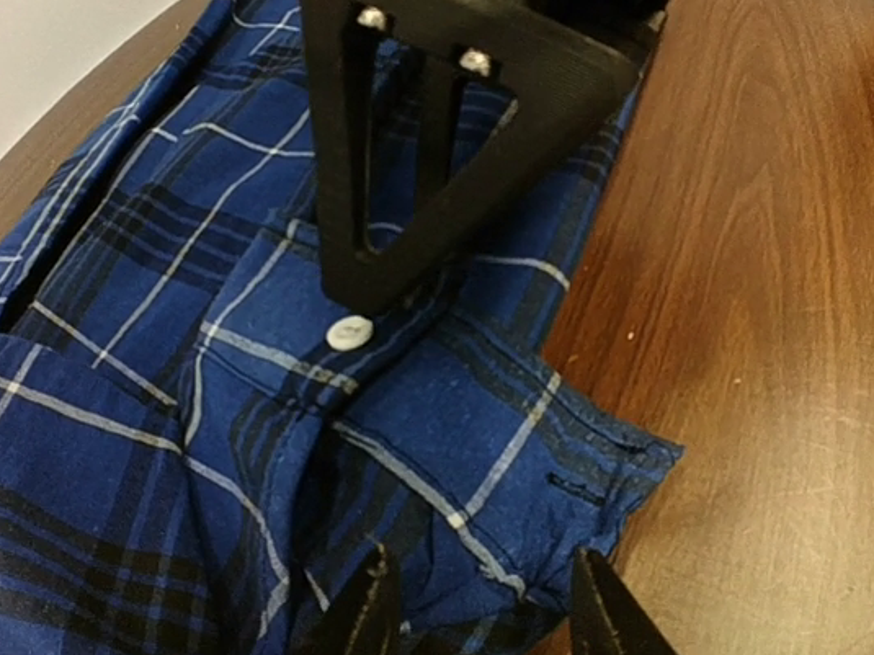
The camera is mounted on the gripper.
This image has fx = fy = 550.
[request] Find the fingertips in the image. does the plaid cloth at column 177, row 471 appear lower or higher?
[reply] higher
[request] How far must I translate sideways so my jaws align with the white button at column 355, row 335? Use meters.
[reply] left by 0.035 metres
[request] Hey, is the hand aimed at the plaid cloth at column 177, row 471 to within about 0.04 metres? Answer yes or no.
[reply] no
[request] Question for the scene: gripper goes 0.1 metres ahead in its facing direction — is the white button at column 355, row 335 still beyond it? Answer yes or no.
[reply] no
